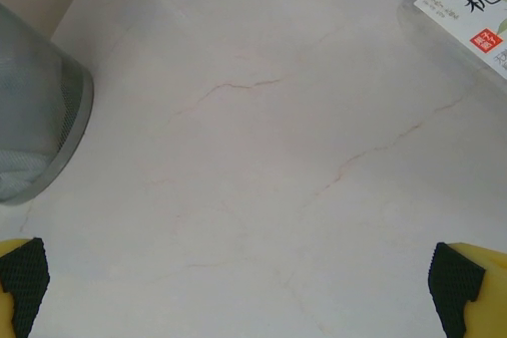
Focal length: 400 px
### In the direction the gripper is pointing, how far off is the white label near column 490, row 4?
Ignoring sideways offset, the white label near column 490, row 4 is ahead of the fingertips along the gripper's axis by 16.2 cm.

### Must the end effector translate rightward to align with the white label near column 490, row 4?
yes

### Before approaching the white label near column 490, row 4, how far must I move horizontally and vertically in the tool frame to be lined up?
To center the white label near column 490, row 4 on the tool axis, the gripper moves 14.5 cm right and 3.1 cm up.

